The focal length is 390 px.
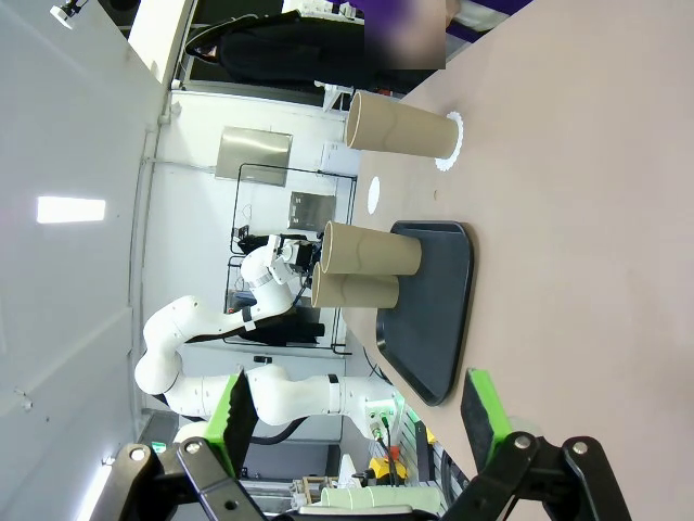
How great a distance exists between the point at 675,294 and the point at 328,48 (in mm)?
2248

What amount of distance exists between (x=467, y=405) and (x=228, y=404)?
0.263 feet

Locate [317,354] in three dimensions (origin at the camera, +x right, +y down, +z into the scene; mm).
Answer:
(-422, 960, 4419)

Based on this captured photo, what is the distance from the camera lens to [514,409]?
0.374 meters

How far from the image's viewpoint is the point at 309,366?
14.444 ft

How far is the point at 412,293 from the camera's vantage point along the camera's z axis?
2.193ft

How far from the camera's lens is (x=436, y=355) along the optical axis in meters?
0.558

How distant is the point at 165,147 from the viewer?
382.8cm

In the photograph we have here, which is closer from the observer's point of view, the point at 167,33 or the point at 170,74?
the point at 167,33

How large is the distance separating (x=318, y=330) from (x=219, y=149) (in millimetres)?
2274

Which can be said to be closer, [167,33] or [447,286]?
[447,286]

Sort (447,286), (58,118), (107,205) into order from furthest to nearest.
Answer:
1. (107,205)
2. (58,118)
3. (447,286)

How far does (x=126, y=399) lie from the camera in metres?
3.544

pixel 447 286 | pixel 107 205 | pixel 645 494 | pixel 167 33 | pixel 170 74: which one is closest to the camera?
pixel 645 494

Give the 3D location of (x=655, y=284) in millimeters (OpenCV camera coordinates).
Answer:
(217, 11, 225)

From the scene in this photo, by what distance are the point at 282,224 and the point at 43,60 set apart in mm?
2986

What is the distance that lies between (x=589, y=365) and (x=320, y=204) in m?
4.119

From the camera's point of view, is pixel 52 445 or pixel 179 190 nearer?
pixel 52 445

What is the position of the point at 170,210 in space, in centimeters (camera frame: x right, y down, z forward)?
(-197.4, -64.7, 390.0)

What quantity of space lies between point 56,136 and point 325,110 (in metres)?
2.449

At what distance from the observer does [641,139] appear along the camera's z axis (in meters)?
0.239

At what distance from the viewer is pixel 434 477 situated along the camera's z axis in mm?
793

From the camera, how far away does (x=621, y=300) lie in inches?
10.12
